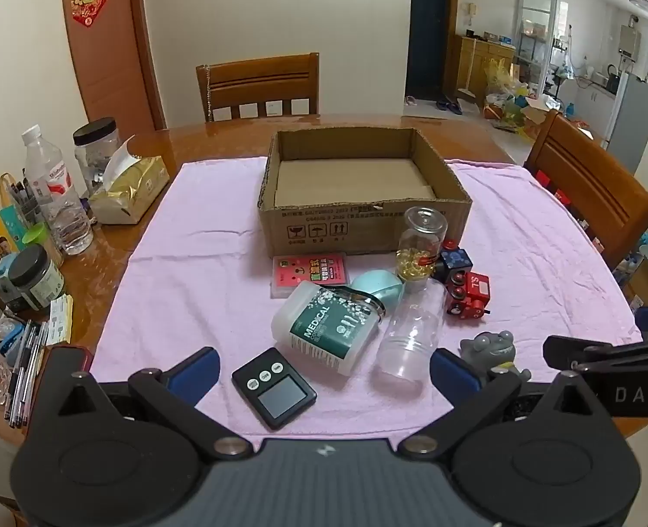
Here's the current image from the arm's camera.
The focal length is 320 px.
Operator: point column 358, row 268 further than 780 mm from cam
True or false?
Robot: false
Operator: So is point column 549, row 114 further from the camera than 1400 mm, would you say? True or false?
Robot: false
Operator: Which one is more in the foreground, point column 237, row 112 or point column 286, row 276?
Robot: point column 286, row 276
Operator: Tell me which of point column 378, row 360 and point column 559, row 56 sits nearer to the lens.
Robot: point column 378, row 360
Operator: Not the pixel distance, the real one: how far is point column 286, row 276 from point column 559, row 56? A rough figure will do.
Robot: roughly 4682 mm
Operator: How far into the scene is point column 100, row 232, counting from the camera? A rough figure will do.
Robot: roughly 448 mm
